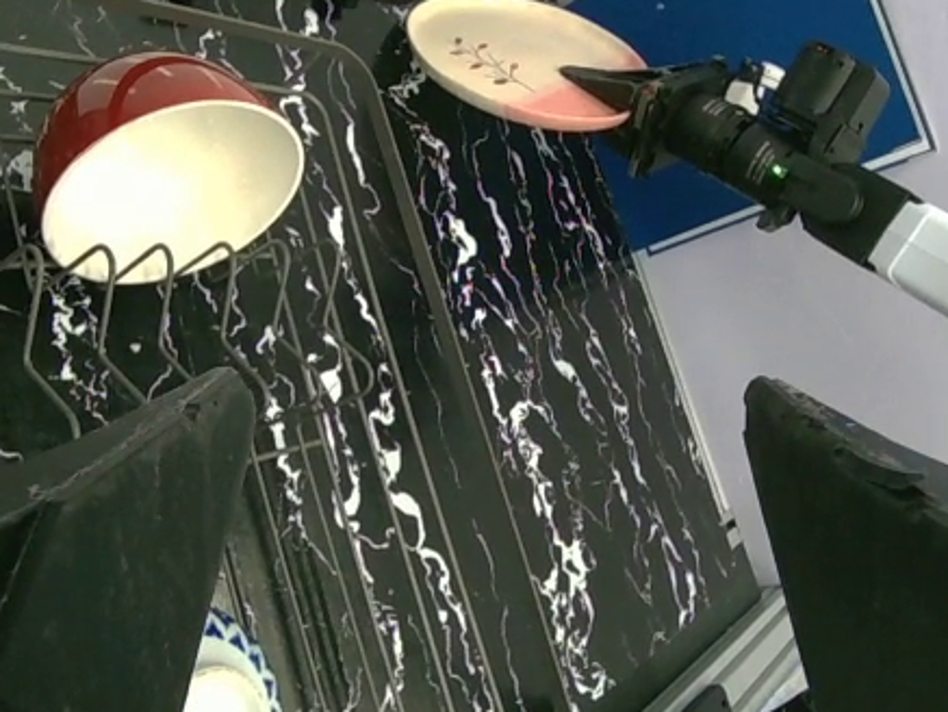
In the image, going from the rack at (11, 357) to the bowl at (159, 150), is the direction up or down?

Up.

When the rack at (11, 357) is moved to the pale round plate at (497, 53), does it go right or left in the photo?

Right.

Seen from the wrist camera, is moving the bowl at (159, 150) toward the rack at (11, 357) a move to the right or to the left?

Left.

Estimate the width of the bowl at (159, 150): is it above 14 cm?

No.

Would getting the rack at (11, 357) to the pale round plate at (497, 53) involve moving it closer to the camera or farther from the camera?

Farther.

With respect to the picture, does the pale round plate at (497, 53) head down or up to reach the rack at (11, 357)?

Down.

